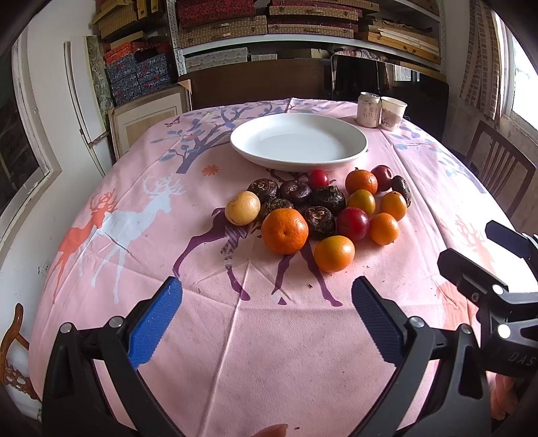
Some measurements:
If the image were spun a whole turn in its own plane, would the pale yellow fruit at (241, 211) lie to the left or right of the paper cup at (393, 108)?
Left
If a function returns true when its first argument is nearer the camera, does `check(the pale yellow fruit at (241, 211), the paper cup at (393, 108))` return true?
Yes
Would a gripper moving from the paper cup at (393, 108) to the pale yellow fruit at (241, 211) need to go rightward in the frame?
No
